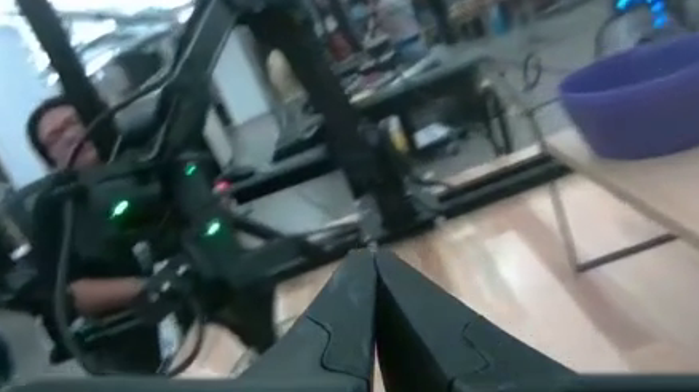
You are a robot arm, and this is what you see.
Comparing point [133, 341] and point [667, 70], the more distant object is point [133, 341].
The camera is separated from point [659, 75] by 43.0 centimeters.
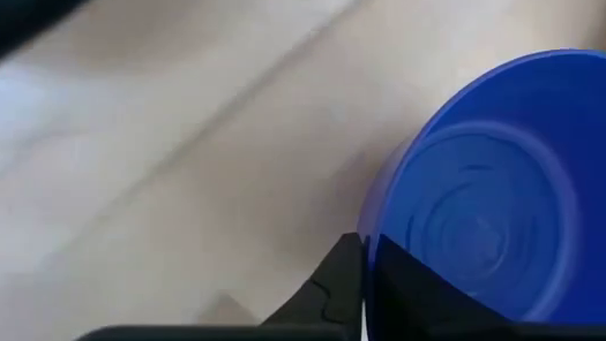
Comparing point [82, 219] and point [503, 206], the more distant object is point [503, 206].
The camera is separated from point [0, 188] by 10.5 centimeters.
